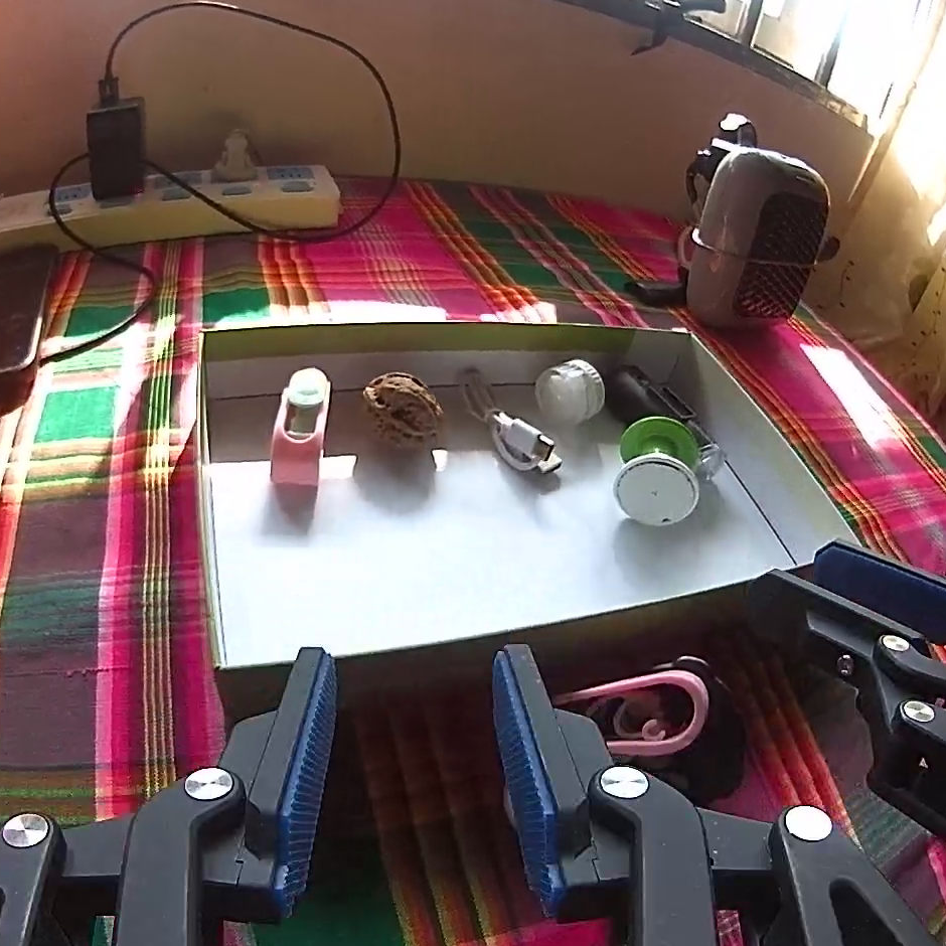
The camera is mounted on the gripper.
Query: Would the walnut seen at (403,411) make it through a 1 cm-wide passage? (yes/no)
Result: no
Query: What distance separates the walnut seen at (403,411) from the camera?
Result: ~23.1 cm
